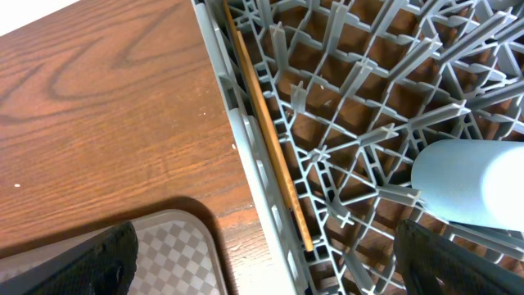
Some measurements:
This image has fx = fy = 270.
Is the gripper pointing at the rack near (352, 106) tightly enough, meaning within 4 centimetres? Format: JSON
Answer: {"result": false}
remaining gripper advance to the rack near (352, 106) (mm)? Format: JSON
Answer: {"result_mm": 210}
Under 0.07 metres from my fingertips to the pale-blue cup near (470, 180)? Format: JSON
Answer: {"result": false}
